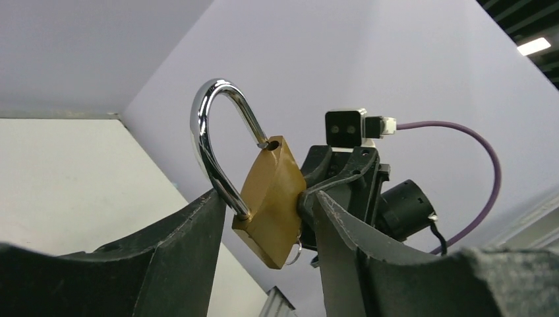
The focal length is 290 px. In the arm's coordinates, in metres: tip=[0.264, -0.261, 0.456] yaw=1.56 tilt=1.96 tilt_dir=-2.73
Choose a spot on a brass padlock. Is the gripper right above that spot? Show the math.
Brass padlock: pixel (266, 220)
Spot straight below the gripper: (260, 201)
Gap right in the picture ≈ 0.010 m
Gap up in the picture ≈ -0.001 m
Picture right, in the arm's axes = (cos(yaw), sin(yaw)) = (cos(1.56), sin(1.56)) = (0.011, 1.000)
Picture up, in the arm's axes = (-sin(yaw), cos(yaw)) = (-1.000, 0.011)
Move = gap right × picture right + gap up × picture up = 0.010 × (0.011, 1.000) + (-0.001) × (-1.000, 0.011) = (0.001, 0.010) m
Goal = tip + move = (0.264, -0.261) + (0.001, 0.010) = (0.265, -0.251) m
Distance to move = √(0.001² + 0.010²) = 0.010 m
Lined up (within 0.02 m)? 0.010 < 0.02, so yes
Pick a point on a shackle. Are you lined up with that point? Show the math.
Shackle: pixel (218, 86)
Spot straight below the gripper: (260, 201)
Gap right in the picture ≈ -0.055 m
Gap up in the picture ≈ -0.003 m
Picture right, in the arm's axes = (cos(yaw), sin(yaw)) = (cos(1.56), sin(1.56)) = (0.011, 1.000)
Picture up, in the arm's axes = (-sin(yaw), cos(yaw)) = (-1.000, 0.011)
Move = gap right × picture right + gap up × picture up = -0.055 × (0.011, 1.000) + (-0.003) × (-1.000, 0.011) = (0.002, -0.055) m
Goal = tip + move = (0.264, -0.261) + (0.002, -0.055) = (0.266, -0.316) m
Distance to move = √(0.002² + (-0.055)²) = 0.055 m
Lined up (within 0.02 m)? 0.055 ≥ 0.02, so no
